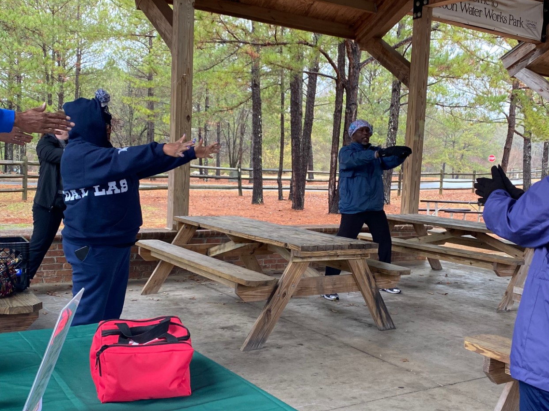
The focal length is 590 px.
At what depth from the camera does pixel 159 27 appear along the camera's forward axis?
682 centimetres

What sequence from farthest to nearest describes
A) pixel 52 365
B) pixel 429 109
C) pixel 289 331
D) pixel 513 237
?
pixel 429 109, pixel 289 331, pixel 513 237, pixel 52 365

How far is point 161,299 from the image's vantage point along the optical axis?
19.4ft

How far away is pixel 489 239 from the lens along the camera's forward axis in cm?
637

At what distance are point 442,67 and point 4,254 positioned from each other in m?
13.2

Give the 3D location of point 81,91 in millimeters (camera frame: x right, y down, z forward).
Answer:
(-7155, -4243, 22798)

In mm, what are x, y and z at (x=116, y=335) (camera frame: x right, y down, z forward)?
(-482, 399, 1887)

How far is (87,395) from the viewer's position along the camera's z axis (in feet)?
5.71

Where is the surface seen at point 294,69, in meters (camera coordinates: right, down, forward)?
(0.45, -3.06, 13.31)

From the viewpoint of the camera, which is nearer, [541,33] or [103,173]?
[103,173]

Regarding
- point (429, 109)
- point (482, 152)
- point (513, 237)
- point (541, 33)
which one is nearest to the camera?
point (513, 237)

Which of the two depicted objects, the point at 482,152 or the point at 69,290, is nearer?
the point at 69,290

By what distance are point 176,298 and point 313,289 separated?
5.87ft

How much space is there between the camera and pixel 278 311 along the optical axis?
4.45m

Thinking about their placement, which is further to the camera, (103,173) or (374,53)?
(374,53)

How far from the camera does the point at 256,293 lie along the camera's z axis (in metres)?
4.30

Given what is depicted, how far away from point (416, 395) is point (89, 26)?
683 inches

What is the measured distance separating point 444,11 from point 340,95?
22.6ft

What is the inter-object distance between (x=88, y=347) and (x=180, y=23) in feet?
15.6

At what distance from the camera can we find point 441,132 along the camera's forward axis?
49752mm

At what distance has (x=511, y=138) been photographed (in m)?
21.7

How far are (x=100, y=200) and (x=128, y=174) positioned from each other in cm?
28

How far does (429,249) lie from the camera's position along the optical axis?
6328 mm
